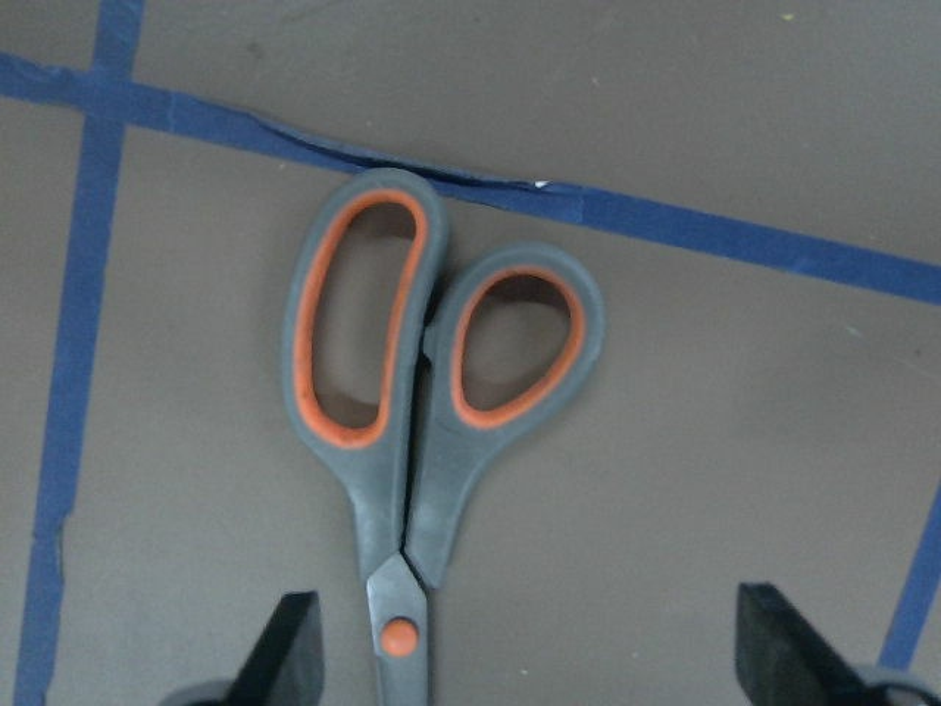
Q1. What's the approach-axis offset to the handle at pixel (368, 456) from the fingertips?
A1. 0.016 metres.

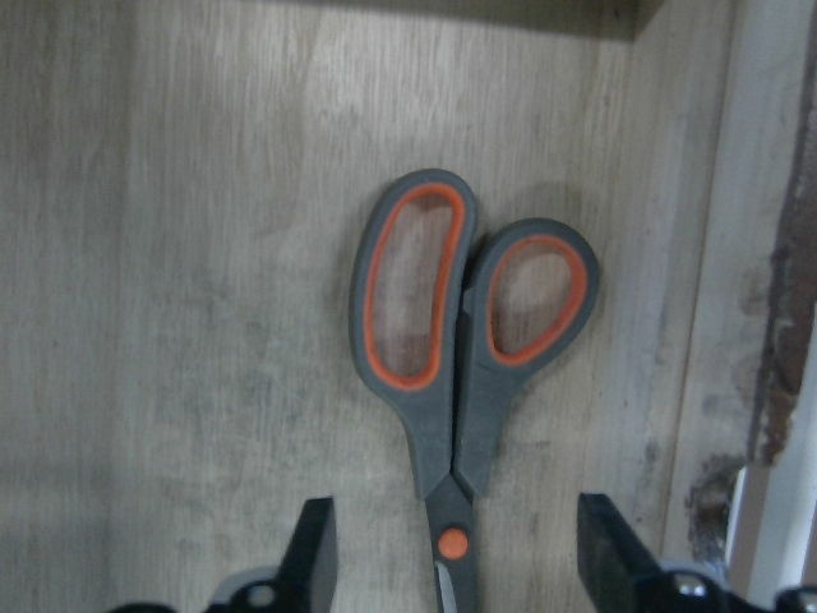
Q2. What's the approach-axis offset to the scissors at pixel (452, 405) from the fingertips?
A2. 0.034 metres.

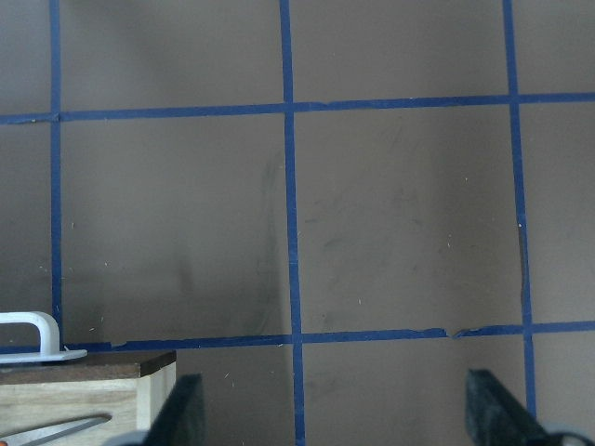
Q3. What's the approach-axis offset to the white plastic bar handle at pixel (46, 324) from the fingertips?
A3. 0.137 metres.

